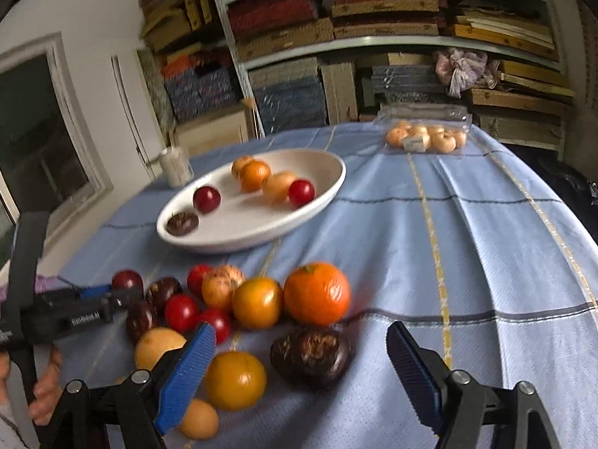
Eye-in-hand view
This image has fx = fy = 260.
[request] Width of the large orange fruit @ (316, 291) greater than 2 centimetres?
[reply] yes
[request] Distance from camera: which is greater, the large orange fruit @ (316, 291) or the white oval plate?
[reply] I'd go with the white oval plate.
